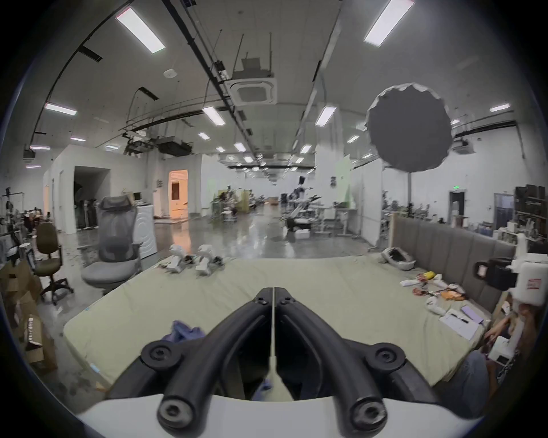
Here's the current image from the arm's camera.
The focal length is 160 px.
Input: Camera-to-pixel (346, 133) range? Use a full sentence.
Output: The camera sees pixel (346, 133) at a depth of 6.47m.
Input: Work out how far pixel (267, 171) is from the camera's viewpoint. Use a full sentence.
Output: Measured from the camera, pixel (267, 171) is 7.50m away.
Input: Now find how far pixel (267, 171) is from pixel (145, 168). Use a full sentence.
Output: The distance of pixel (145, 168) from pixel (267, 171) is about 5.96m.
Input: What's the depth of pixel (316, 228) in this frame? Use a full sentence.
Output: The range from the camera to pixel (316, 228) is 4.60m.
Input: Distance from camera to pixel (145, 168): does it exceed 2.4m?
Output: Yes.
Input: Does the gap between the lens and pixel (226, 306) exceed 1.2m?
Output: No.
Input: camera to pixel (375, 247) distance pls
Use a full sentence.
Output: Pixel (375, 247) lies at roughly 2.76m from the camera.
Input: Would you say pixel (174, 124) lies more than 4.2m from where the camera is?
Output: Yes.
